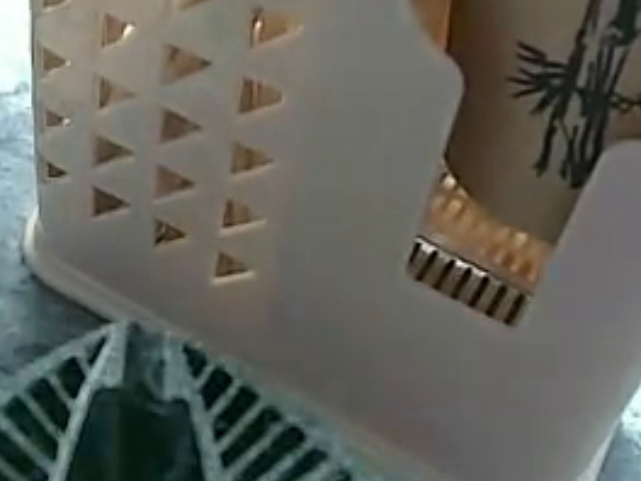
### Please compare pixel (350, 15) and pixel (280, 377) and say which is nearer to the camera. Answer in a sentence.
Between pixel (350, 15) and pixel (280, 377), the lens is nearest to pixel (350, 15).

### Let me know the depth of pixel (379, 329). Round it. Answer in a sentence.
In camera coordinates, pixel (379, 329) has a depth of 22 centimetres.

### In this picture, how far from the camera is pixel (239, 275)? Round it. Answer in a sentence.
The depth of pixel (239, 275) is 23 centimetres.

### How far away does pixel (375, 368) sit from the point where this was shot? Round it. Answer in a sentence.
The depth of pixel (375, 368) is 22 centimetres.

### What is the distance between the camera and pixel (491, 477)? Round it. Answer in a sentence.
In camera coordinates, pixel (491, 477) has a depth of 23 centimetres.

